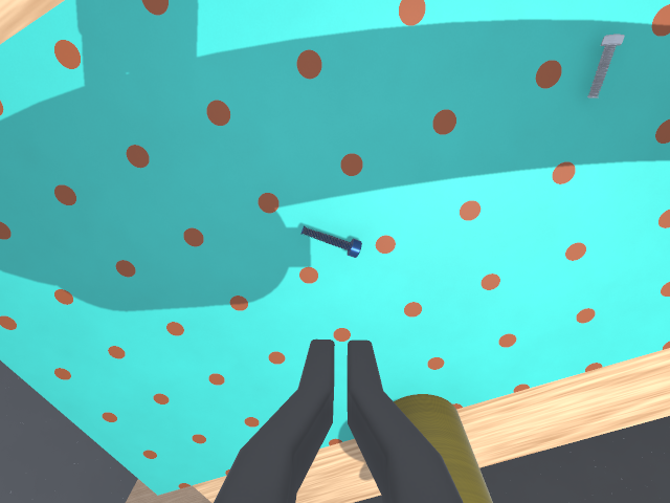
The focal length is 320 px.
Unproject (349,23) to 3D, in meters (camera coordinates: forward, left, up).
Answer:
(0.157, -0.007, 0.113)

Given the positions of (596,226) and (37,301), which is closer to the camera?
(596,226)

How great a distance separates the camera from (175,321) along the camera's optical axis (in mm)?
234

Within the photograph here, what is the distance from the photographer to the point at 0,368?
0.43m

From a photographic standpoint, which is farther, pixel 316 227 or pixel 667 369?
pixel 667 369

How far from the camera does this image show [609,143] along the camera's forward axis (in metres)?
0.18

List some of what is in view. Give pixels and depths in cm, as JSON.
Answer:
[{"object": "bolt", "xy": [335, 241], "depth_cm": 19.8}, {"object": "mug", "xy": [448, 442], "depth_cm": 22.6}]

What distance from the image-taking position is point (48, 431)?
0.45 metres

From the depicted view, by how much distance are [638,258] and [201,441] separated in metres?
0.37

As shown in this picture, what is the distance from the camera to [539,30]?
0.16 metres

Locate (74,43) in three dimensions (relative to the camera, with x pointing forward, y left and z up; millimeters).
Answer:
(162, 132, 106)

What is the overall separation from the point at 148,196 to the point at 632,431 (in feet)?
2.22

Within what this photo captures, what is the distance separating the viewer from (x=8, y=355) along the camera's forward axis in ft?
0.82

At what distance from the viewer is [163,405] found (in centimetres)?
27.1

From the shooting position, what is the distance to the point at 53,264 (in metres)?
0.21

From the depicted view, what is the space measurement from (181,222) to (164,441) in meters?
0.22

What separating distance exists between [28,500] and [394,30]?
639 millimetres

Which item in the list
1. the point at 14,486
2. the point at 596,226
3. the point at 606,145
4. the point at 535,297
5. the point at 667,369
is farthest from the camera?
the point at 14,486
